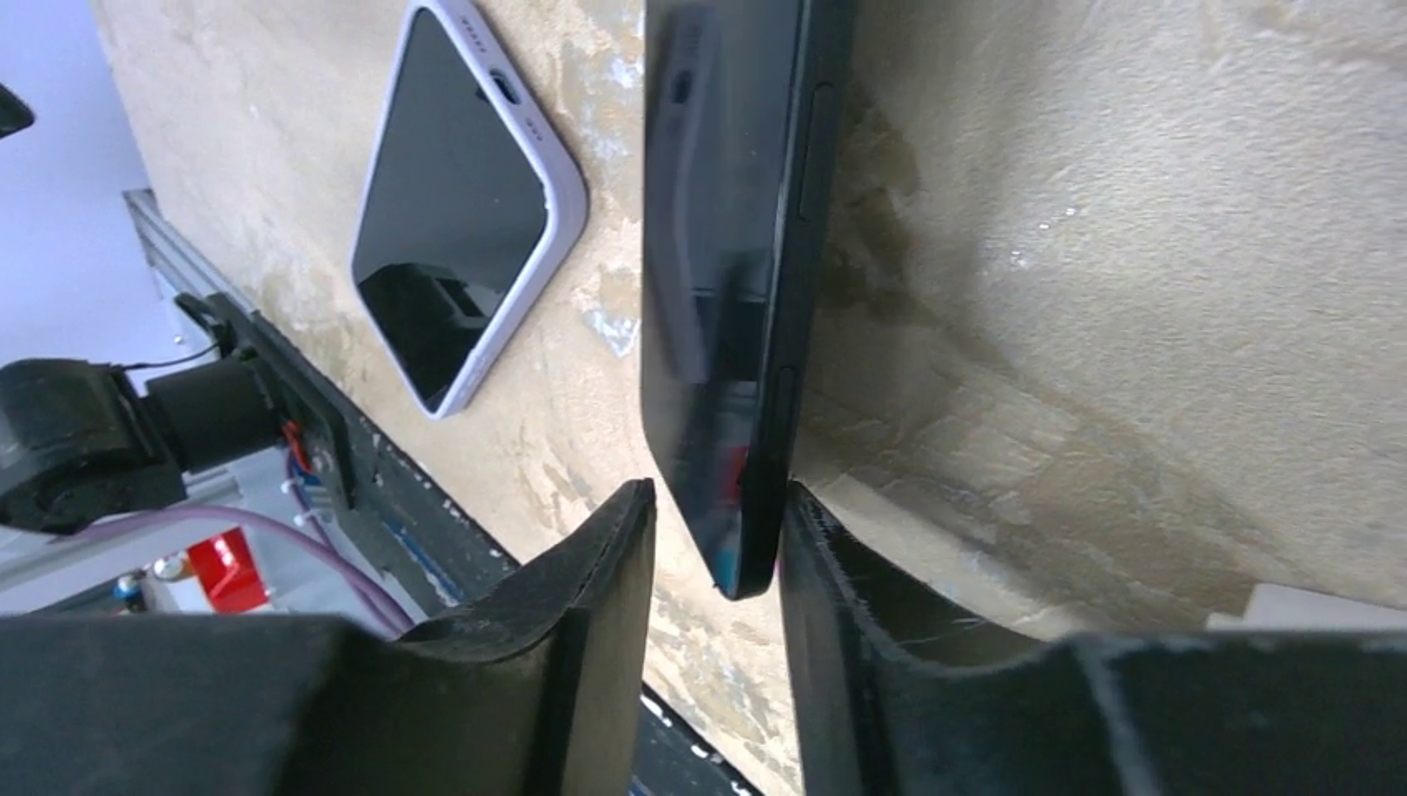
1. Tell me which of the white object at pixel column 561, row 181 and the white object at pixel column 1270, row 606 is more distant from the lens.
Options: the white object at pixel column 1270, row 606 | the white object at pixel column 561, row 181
the white object at pixel column 561, row 181
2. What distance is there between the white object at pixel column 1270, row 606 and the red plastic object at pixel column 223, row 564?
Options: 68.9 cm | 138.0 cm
138.0 cm
